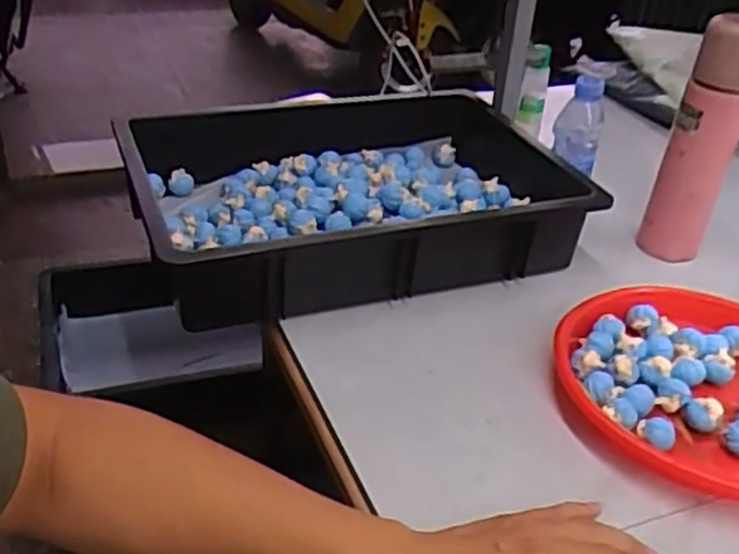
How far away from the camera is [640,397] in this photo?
63.0 cm

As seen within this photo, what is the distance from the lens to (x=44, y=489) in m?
0.425

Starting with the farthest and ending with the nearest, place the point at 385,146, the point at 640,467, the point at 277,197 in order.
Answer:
the point at 385,146 > the point at 277,197 > the point at 640,467

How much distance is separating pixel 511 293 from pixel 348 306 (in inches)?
6.68

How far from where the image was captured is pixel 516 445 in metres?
0.605

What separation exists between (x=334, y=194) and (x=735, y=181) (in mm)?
566

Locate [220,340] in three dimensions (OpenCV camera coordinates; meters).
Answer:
(-0.278, 0.119, 1.421)

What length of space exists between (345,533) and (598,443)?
0.245 m

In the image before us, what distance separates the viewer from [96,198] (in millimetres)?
2146

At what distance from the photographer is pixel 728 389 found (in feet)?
2.152

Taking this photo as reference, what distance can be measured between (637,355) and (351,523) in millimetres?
324

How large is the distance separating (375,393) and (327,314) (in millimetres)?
116

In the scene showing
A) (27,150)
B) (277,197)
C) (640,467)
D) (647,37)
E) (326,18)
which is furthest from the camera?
(326,18)

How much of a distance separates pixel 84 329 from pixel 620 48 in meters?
1.091

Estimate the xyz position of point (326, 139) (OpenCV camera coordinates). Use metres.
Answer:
(-0.051, -0.164, 0.917)

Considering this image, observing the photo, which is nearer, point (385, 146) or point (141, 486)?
point (141, 486)

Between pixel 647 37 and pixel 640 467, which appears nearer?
pixel 640 467

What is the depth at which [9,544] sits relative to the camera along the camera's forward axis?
1292 millimetres

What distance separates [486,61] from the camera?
961 mm

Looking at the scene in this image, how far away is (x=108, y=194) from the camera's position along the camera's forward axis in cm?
215.7

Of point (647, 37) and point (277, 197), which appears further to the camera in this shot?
point (647, 37)

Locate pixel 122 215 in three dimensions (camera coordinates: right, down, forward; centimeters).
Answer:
(-68.9, -17.0, 212.8)

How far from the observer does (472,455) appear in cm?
59.4
